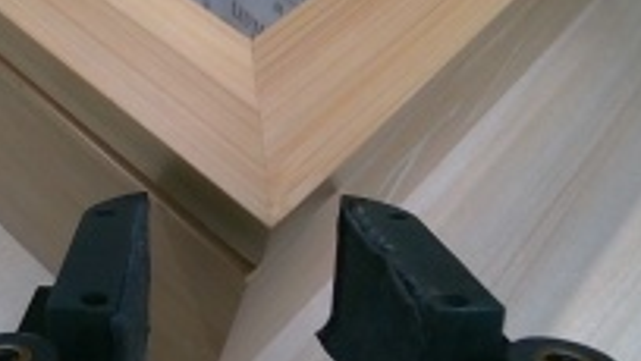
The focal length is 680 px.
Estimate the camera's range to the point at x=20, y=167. 0.131 m
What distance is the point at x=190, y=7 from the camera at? 0.106 m
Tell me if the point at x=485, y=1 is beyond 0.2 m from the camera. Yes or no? no
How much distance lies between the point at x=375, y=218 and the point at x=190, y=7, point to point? 0.044 m
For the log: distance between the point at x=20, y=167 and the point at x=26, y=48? 0.038 m
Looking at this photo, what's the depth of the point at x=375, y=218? 0.093 m
